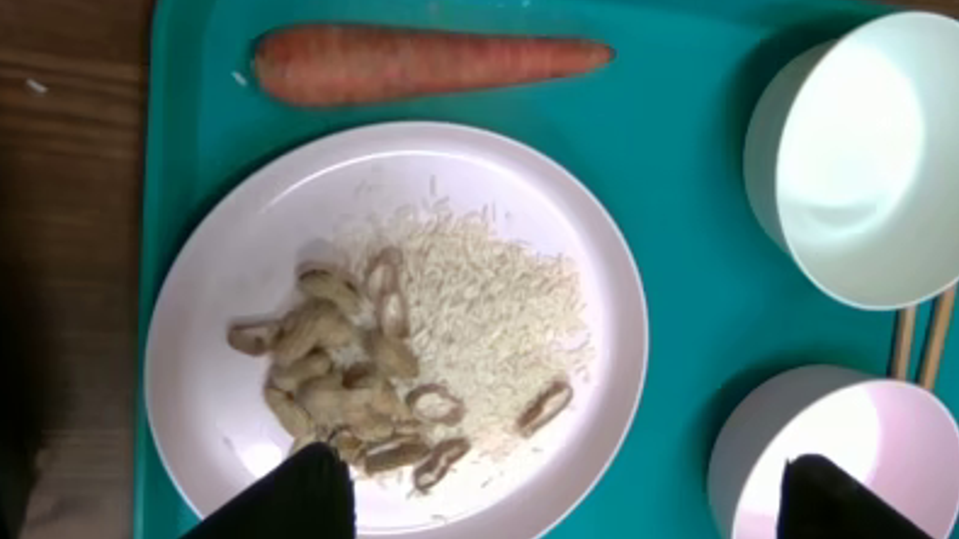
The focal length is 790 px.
(1) If the hand keeps moving straight where it points, how far until the fingertips are level with the carrot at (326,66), in centimetres? Answer in JSON.
Solution: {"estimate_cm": 18.2}
(2) Should the jaws be shifted right to match up with the carrot? Answer in JSON.
Solution: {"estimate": false}
(3) How far do I need to slide sideways to line up with the white plate at (375,168), in centimetres? Answer in JSON. Use signs: + is left.
Solution: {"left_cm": 7.1}
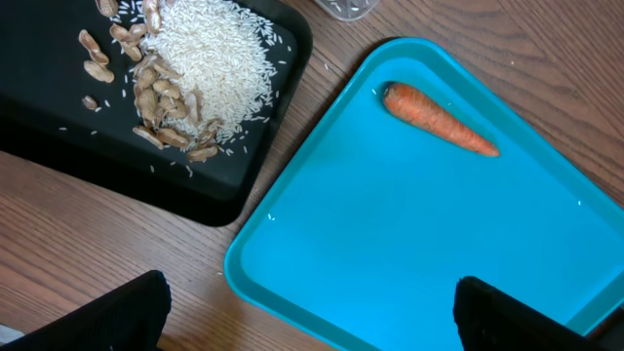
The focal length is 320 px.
(4) If the hand keeps moving straight where it points, how far until the fingertips are level with the tray at (393,214), in centimetres? Answer in JSON.
Solution: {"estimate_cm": 20.6}
(5) Should the jaws be shifted right to match up with the carrot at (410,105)? Answer in JSON.
Solution: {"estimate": true}
(6) How far do I need to slide sideways to line up with the tray at (393,214), in centimetres? Answer in JSON. Use signs: + is left.
Solution: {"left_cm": -8.3}
